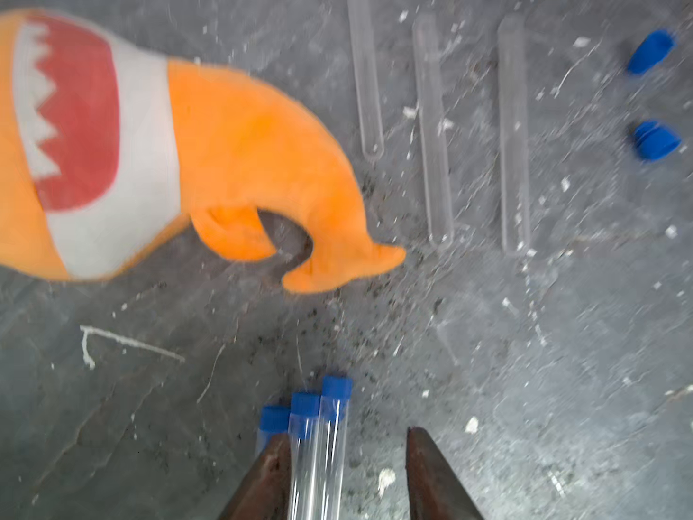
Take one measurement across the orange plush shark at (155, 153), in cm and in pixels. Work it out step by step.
True size ≈ 10.1 cm
Edge pixels: (117, 273), (186, 62)
Size in pixels = sqrt((186 - 117)^2 + (273 - 62)^2) = 222 px
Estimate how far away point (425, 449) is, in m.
0.083
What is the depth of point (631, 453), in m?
0.160
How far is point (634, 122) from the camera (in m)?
0.201
